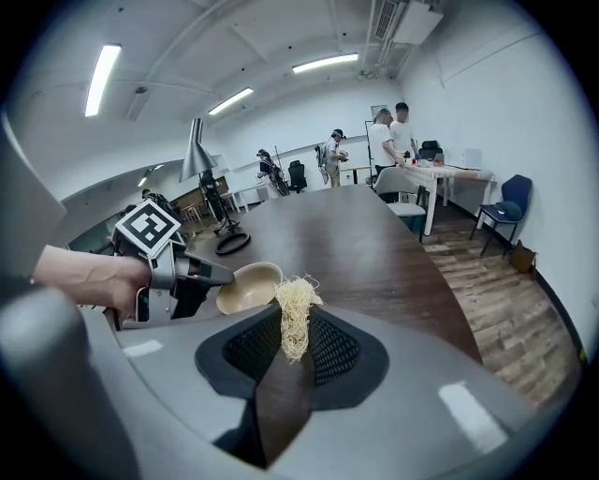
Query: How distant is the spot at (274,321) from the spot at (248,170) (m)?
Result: 4.718 meters.
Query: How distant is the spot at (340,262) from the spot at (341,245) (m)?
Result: 0.063 meters.
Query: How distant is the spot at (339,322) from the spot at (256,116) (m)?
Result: 4.769 meters.
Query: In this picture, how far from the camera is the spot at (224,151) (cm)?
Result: 385.2 centimeters.
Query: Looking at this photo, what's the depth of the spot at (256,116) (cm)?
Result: 318.9 centimeters.
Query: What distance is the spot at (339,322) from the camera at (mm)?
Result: 74 millimeters.
